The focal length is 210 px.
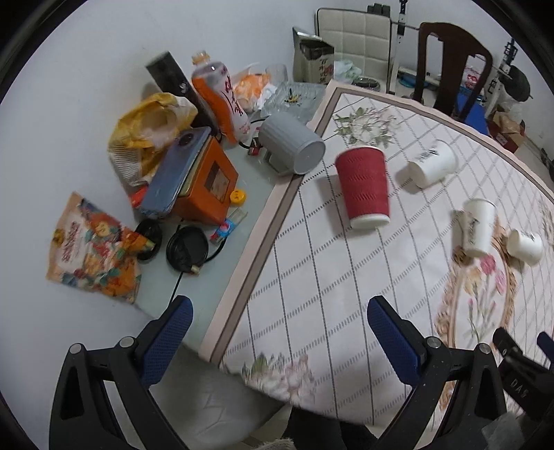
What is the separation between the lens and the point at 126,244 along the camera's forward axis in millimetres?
331

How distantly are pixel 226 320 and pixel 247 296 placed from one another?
56 millimetres

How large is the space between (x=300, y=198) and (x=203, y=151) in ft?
0.608

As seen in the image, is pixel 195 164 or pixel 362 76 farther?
pixel 362 76

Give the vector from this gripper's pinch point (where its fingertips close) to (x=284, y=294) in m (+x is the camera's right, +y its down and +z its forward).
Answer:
(0.009, 0.060, 0.195)

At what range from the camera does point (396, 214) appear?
12.94 inches

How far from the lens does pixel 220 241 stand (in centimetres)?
38.4

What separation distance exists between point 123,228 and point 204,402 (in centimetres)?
47.0

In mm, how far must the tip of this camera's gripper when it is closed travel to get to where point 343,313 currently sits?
211

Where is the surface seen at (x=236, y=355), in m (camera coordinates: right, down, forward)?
(-0.070, 0.199, 0.305)

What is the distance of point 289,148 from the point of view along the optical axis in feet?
1.085

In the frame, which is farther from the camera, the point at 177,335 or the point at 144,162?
the point at 144,162

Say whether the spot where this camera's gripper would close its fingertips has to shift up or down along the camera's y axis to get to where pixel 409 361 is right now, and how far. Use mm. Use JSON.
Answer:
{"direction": "down", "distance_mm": 19}

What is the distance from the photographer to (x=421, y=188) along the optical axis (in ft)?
1.090

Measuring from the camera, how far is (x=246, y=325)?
320mm

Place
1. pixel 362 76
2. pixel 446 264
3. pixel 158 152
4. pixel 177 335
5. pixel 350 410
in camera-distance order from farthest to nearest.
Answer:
pixel 362 76
pixel 158 152
pixel 446 264
pixel 350 410
pixel 177 335

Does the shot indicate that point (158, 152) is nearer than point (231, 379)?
Yes

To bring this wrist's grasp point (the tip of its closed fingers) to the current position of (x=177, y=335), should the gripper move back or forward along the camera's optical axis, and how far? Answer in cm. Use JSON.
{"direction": "back", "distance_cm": 3.7}

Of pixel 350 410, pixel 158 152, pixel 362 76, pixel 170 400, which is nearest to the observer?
pixel 350 410

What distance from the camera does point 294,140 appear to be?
0.327m

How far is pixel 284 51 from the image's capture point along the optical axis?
0.647 meters

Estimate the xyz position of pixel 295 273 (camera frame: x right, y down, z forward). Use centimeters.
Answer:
(2.6, 6.2, 33.3)

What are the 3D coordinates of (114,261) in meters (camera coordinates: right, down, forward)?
(-0.307, 0.051, 0.309)

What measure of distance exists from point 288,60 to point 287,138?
2.370 feet

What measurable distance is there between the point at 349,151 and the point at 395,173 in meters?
0.130

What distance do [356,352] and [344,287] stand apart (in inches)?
4.18

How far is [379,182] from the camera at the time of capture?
0.925ft
